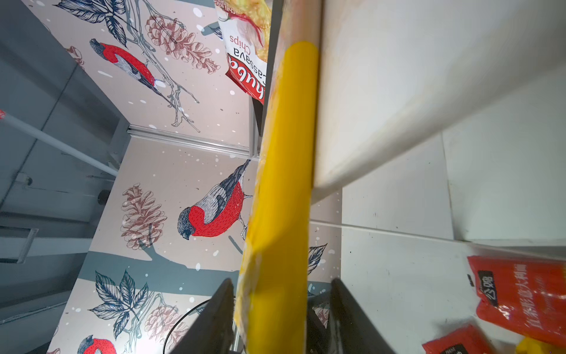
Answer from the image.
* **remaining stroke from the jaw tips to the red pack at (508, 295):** 9 cm
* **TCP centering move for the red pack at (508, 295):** right by 28 cm, down by 15 cm
